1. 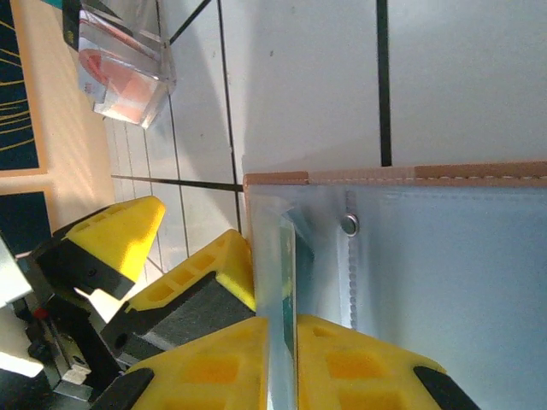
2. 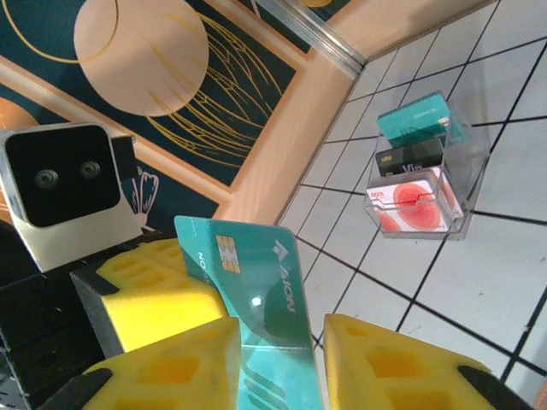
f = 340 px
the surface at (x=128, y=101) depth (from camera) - 67cm.
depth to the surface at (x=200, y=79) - 71cm.
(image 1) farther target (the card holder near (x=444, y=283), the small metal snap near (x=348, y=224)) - The small metal snap.
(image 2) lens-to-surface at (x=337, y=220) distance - 51cm.
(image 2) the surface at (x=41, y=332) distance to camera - 14cm.
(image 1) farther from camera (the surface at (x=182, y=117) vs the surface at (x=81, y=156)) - The surface at (x=81, y=156).
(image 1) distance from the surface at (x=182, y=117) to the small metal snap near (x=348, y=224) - 17cm.
